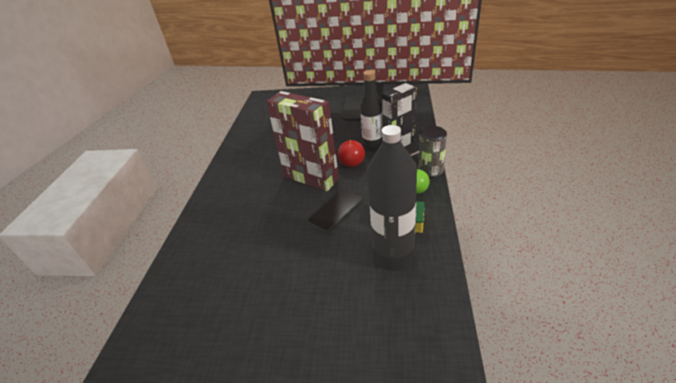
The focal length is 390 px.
What is the distance between the camera and the spot at pixel 444,151?
~976 millimetres.
Could you tell me how far apart the monitor at 375,42 and the box at 401,111 really are?
~275 millimetres.
please estimate depth for the monitor at 375,42
~1185 millimetres.
What's the distance from my viewpoint to the spot at pixel 466,22?
~1105 millimetres.
camera to the bottle at 371,114 distance pls
~1058 millimetres.
What distance is the can at 432,150 from the camera at?
~959 millimetres.
From this vantage point, how far off is the spot at pixel 324,74?
~1282 millimetres.
